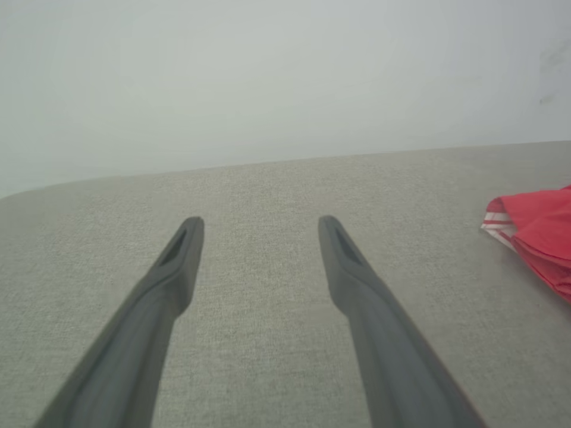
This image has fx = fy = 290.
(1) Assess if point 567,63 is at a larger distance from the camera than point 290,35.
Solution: Yes
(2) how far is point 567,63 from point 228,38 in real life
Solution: 29.2 inches
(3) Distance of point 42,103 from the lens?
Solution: 21.1 inches
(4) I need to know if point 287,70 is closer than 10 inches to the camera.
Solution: No
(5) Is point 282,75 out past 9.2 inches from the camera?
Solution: Yes
